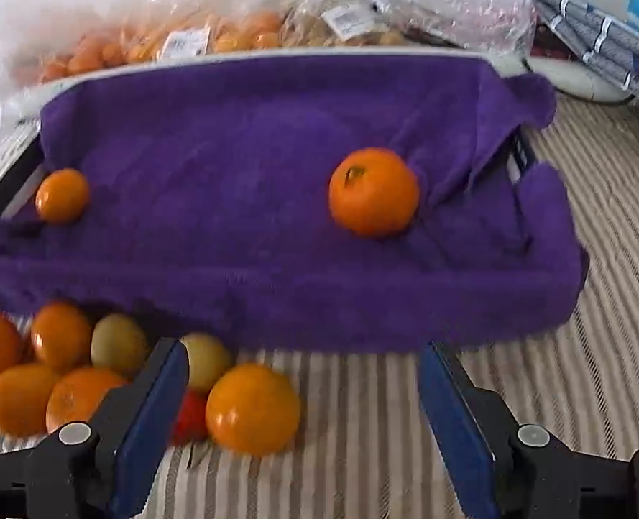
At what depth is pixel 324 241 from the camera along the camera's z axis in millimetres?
220

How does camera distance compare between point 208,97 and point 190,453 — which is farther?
point 208,97

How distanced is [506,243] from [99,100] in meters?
0.317

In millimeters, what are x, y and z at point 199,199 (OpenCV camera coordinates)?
(-70, -35, 251)

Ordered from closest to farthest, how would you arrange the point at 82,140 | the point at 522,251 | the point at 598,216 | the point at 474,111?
1. the point at 522,251
2. the point at 598,216
3. the point at 474,111
4. the point at 82,140

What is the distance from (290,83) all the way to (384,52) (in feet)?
0.241

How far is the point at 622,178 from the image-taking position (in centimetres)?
24.5

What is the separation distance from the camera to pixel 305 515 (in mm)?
140

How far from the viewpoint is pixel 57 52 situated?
1.172ft

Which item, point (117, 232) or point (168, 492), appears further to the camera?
point (117, 232)

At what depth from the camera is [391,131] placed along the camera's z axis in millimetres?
273

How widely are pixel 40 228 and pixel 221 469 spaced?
7.53 inches

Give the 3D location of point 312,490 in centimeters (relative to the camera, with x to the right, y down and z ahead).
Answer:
(-0.2, 8.5, 14.7)

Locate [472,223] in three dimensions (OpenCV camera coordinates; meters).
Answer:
(0.077, -0.017, 0.214)

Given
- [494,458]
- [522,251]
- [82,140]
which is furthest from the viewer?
[82,140]

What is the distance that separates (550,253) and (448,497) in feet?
0.364

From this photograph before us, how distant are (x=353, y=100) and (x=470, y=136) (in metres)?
0.089

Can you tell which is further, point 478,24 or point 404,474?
point 478,24

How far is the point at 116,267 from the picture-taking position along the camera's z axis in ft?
0.581

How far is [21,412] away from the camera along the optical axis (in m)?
0.148

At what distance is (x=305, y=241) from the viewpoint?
221 mm

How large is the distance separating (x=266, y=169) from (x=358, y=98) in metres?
0.093

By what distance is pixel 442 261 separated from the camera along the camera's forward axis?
0.658 ft
